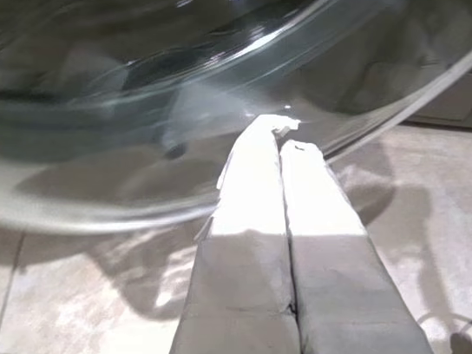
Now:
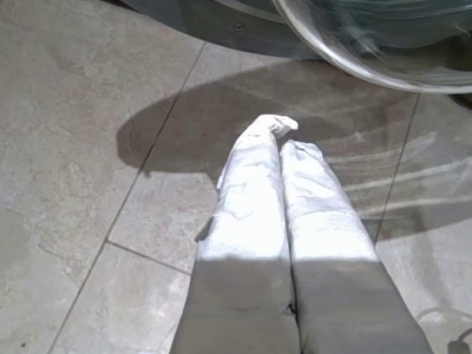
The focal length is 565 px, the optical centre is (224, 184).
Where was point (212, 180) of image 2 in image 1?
[92, 258]
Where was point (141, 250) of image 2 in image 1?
out of view
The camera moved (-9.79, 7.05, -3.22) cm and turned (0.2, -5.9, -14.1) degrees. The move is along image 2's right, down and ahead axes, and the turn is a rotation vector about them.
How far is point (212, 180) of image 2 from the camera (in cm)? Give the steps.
In image 1: (92, 258)
Lens distortion: small
Corrected for the turn = (92, 258) rotated by (-0.2, 5.9, 14.1) degrees = (138, 232)
Disparity in x = 138 - 212 = -74 px
Pixels from centre = 138 - 224 = -86 px
Depth = (focal length * move right - pixels from centre * move ahead) / disparity = (565 * (-9.79) - (-86) * (-3.22)) / (-74) = (-5531.35 - 276.92) / (-74) = -5808.27 / (-74) = 78.5 cm
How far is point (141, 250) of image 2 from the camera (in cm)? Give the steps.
In image 1: out of view, so can't triangulate
Depth: about 74.4 cm
